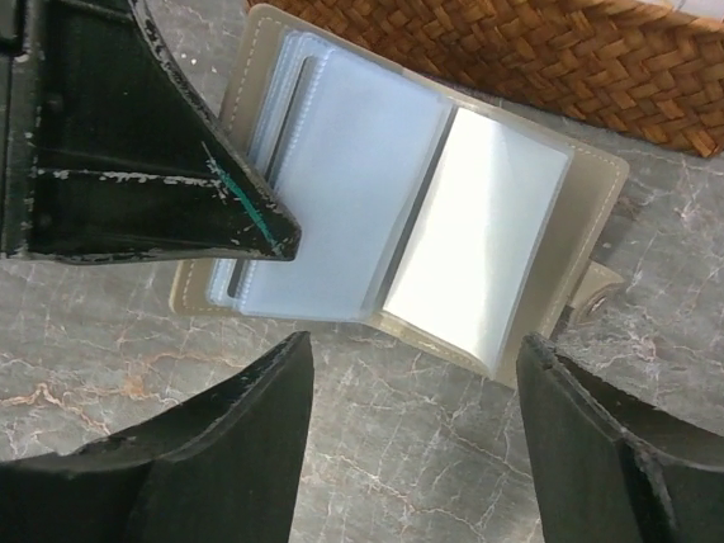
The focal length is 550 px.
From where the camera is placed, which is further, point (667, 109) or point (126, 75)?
point (667, 109)

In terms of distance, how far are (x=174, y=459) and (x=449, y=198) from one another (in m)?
0.156

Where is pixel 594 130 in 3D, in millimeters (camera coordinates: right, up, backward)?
(113, 69, -256)

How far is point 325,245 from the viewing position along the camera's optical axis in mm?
200

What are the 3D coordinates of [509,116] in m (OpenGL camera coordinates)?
(0.054, 0.057, -0.197)

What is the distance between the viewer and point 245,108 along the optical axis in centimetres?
17.3

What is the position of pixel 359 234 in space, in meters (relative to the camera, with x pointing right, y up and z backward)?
(0.000, 0.014, -0.205)

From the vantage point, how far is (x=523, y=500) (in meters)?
0.219

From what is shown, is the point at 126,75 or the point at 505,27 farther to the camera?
the point at 505,27

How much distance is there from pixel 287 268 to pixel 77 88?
0.275 ft

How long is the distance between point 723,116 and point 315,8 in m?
0.192

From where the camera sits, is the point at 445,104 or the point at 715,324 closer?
the point at 445,104

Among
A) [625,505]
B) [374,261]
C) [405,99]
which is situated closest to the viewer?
[625,505]

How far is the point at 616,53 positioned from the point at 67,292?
0.896 ft

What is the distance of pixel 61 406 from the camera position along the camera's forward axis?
268mm

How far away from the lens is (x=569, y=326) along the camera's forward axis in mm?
233

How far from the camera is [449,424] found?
0.764ft

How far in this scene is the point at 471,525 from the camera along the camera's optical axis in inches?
8.68

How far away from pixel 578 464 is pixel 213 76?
0.280 meters

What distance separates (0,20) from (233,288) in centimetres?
9.8

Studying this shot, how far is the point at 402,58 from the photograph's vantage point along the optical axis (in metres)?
0.276

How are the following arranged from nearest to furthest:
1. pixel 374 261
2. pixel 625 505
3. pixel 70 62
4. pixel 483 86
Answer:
pixel 625 505 → pixel 70 62 → pixel 374 261 → pixel 483 86

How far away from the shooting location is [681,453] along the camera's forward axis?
0.065 m
